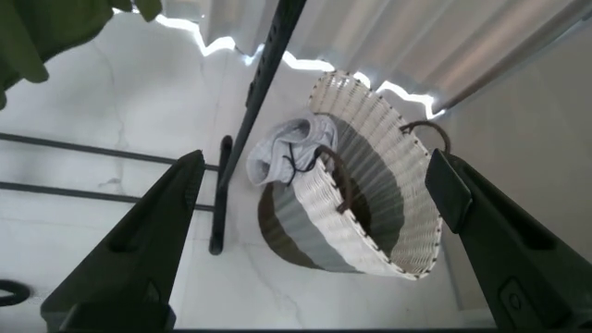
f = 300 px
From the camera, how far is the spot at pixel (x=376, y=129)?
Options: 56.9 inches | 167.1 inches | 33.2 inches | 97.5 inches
33.2 inches
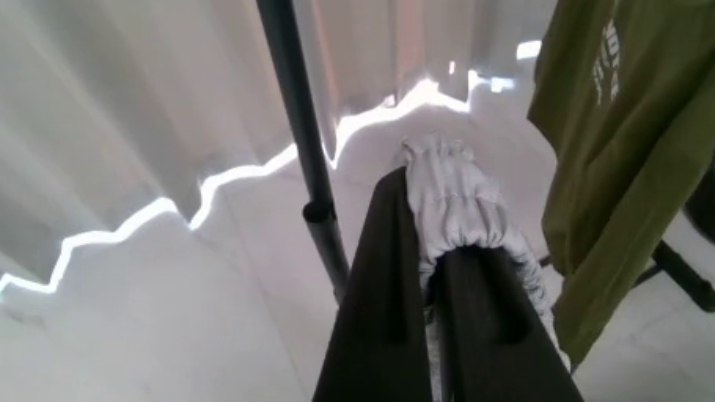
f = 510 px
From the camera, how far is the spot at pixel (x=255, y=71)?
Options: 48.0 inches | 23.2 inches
48.0 inches
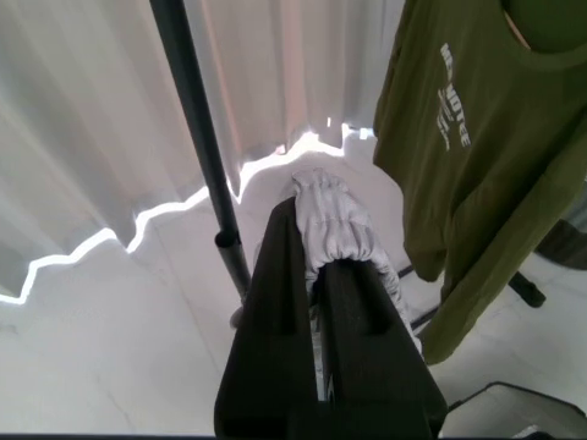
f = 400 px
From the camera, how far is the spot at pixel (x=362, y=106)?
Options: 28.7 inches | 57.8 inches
57.8 inches
